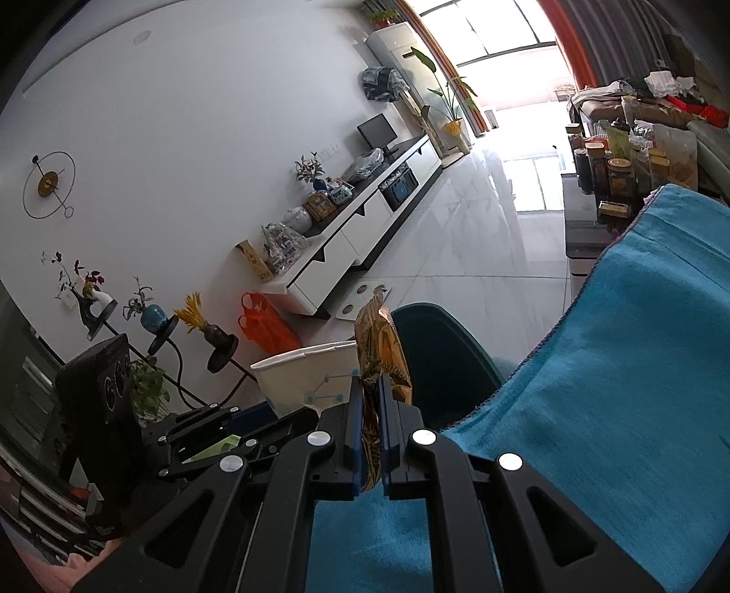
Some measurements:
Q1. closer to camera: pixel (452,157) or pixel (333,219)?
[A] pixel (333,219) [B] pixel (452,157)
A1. A

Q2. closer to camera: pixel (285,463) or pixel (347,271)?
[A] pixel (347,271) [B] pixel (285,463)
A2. B

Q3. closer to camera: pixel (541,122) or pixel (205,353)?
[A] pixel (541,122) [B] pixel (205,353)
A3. B

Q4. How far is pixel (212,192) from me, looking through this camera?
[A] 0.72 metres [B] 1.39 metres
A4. B

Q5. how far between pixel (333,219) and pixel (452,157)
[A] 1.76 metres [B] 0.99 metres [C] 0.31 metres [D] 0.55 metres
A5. A

